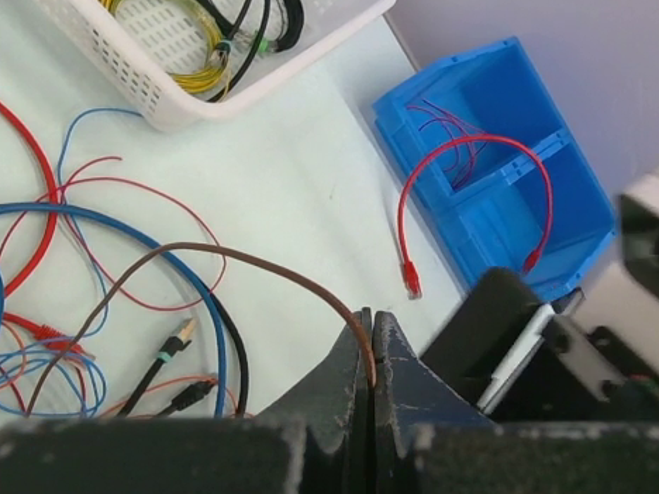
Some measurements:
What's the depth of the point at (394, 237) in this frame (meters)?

0.637 m.

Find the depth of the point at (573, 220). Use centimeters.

76.5 cm.

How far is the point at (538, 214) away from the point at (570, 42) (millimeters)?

243 mm.

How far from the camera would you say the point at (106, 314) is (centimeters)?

42.1 cm.

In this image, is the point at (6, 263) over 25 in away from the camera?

Nope.

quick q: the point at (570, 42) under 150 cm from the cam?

Yep.

